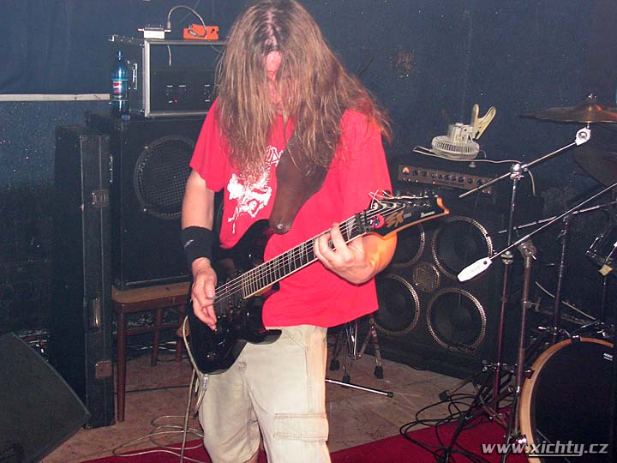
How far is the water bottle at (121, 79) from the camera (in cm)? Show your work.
Edges: (121, 50), (119, 117)
Physical size ≈ 23.2 cm
Apparent size = √((121 - 119)² + (117 - 50)²) = 67 px
Focal length ≈ 1020 px
Depth = focal length × physical size / apparent size = 1020 × 23.2 / 67 = 353.2 cm
